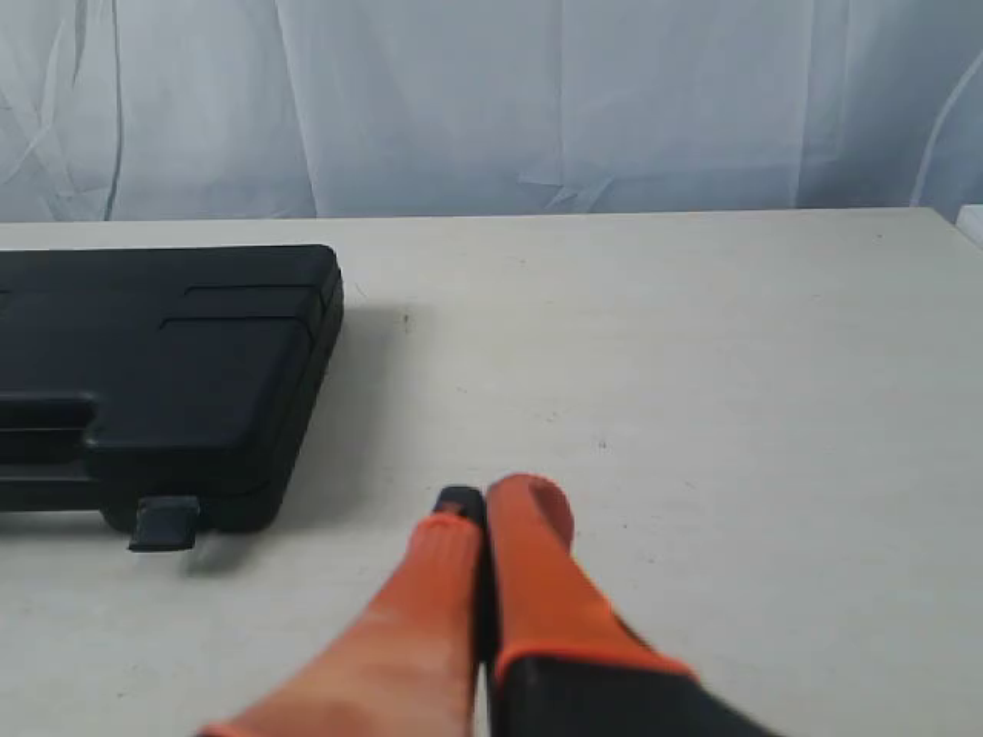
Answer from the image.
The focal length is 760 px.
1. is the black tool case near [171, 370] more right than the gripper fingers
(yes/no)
No
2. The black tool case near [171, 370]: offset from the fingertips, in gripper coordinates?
158 mm left / 80 mm down / 257 mm forward
